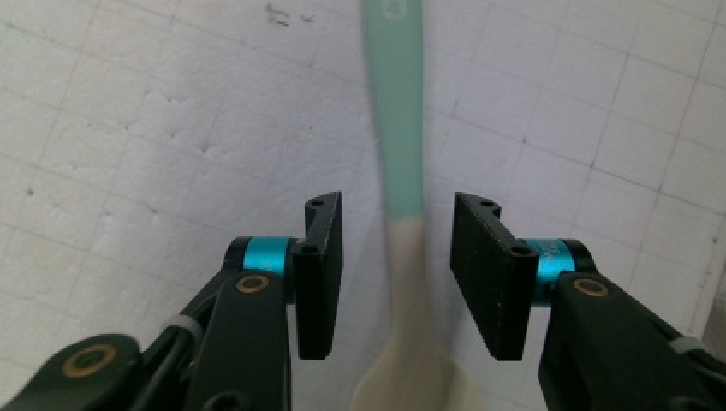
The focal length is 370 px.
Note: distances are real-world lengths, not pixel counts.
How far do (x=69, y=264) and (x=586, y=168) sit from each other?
0.549 feet

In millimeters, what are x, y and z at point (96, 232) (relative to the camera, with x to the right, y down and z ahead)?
(-84, 8, 116)

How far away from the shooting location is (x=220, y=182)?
0.117 m

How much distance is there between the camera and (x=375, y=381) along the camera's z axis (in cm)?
11.6

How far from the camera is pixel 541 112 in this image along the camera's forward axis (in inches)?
4.70

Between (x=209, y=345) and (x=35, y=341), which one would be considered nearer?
(x=209, y=345)

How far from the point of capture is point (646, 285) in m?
0.119

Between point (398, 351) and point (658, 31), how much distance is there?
0.134 metres

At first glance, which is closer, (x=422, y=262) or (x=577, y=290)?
(x=577, y=290)

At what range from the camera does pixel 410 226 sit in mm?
118

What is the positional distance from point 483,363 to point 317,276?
3.00 inches

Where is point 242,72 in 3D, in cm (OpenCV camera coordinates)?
(-3.8, -4.2, 11.8)

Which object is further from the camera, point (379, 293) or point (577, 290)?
point (379, 293)

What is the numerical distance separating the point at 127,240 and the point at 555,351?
0.397 feet

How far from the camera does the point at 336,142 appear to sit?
0.118 m

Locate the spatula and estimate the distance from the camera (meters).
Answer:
(403, 129), 0.118 meters

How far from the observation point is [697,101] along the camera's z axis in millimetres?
120

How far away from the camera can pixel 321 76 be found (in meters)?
0.118
